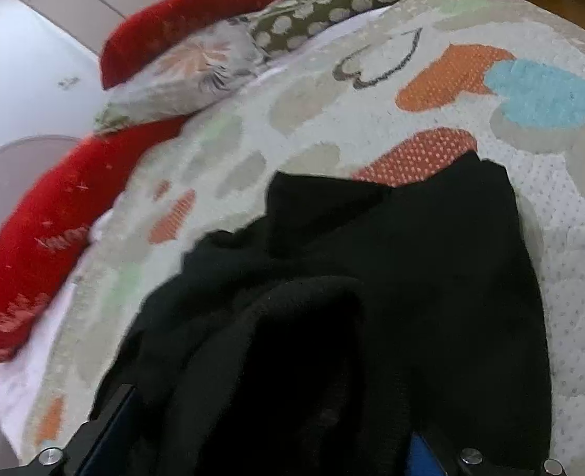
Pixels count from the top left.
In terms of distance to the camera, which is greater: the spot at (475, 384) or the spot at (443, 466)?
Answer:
The spot at (475, 384).
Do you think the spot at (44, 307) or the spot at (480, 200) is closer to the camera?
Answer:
The spot at (480, 200).
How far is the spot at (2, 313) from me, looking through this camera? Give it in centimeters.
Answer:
60.1 cm.
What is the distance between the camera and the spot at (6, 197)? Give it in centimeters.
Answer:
115.9 cm.
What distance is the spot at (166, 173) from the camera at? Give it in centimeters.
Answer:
53.5 cm.
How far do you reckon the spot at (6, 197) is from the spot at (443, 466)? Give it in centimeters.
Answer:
186.1 cm.
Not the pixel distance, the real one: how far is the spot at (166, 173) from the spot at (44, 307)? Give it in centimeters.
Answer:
58.0 cm.
